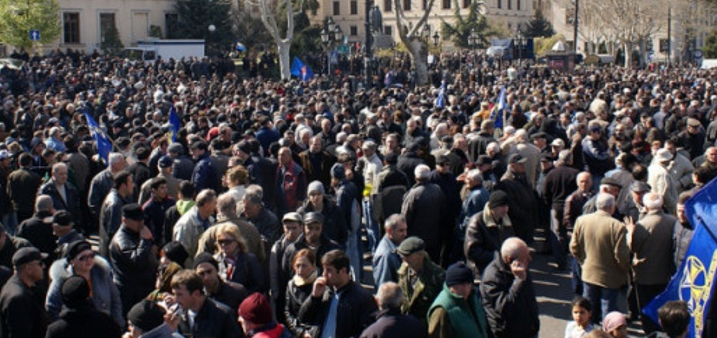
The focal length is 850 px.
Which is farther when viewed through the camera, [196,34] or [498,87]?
[196,34]

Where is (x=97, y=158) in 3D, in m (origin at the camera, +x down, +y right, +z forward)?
(-0.15, -3.80, 12.27)

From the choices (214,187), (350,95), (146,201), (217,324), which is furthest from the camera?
(350,95)

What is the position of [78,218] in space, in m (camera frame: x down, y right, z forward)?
(0.61, -3.46, 10.44)

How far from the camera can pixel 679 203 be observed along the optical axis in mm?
7601

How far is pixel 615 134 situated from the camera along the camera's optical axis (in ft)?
42.2

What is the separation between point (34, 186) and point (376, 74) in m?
28.6

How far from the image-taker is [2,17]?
43774 millimetres

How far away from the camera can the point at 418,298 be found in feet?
20.3

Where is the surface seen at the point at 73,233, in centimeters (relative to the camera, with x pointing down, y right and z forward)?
(55, -240, 711)

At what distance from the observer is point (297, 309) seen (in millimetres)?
5935

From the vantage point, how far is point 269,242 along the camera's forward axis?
26.2ft

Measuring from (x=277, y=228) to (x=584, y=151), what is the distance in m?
5.28

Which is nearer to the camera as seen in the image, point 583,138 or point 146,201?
point 146,201

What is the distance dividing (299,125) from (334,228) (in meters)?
5.75

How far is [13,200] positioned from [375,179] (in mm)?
4443

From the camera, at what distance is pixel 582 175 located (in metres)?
9.21

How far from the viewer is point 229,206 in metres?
7.23

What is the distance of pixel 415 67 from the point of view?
128 feet

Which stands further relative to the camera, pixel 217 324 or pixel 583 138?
pixel 583 138

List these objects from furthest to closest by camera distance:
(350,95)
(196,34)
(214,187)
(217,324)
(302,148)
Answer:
(196,34) → (350,95) → (302,148) → (214,187) → (217,324)

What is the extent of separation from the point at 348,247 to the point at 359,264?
0.38 meters

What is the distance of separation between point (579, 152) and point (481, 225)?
4.84 metres
